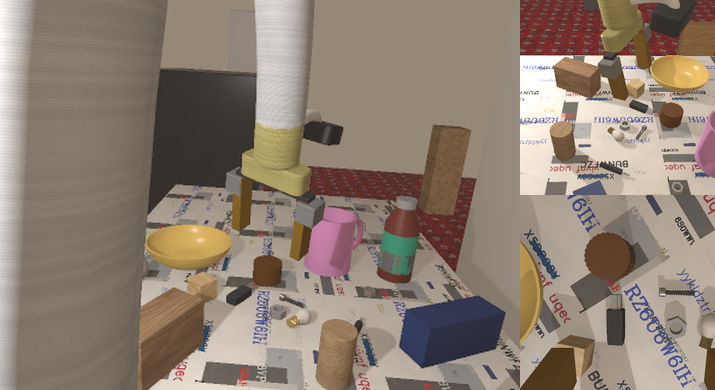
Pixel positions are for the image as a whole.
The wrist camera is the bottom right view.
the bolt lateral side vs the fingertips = Right
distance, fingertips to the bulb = 9.6 cm
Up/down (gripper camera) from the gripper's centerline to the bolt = Up
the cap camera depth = 19.4 cm
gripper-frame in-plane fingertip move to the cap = 2.8 cm left / 5.4 cm up
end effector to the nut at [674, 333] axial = 8.6 cm
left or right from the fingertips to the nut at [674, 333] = Right
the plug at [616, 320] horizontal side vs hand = Left
